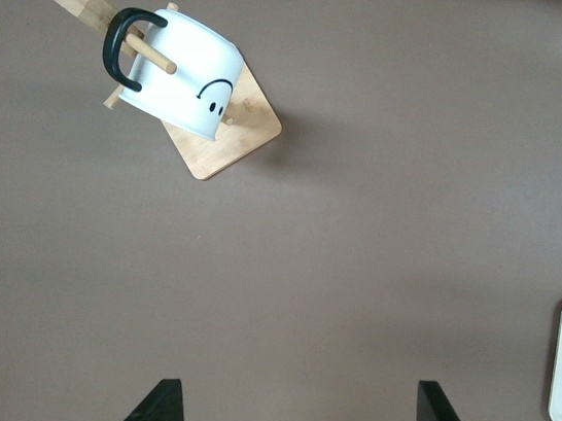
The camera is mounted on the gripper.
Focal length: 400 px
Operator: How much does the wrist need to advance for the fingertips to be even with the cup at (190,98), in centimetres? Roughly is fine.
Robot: 21 centimetres
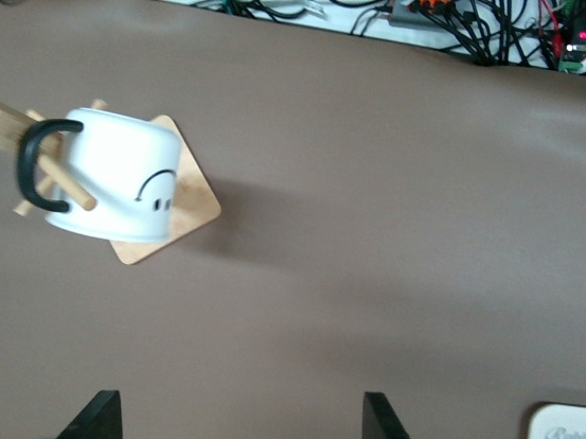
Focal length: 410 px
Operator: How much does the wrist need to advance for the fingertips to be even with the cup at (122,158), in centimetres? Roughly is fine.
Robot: 14 centimetres
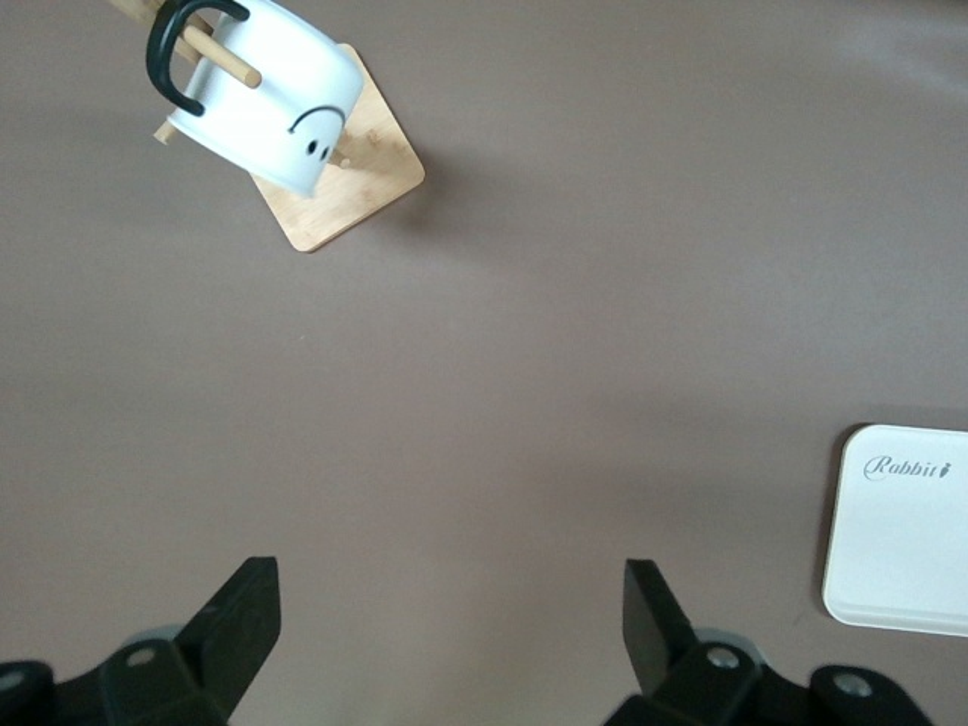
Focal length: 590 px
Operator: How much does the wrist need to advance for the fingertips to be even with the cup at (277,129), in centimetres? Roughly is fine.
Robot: 19 centimetres
